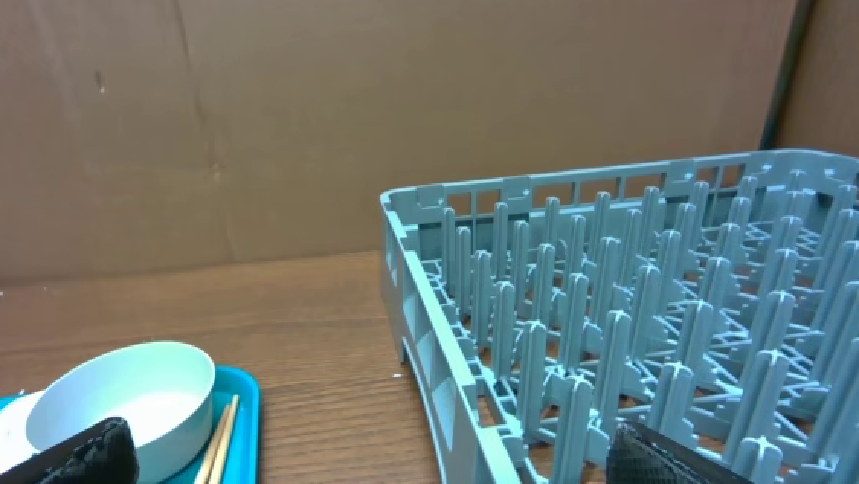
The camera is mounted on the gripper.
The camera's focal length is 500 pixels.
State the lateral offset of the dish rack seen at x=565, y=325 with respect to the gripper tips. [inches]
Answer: right by 5.5
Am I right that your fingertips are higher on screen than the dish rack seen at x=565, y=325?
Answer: no
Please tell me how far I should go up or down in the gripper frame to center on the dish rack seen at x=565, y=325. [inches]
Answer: down by 4.6
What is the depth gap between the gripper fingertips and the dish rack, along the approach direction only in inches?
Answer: 9.2
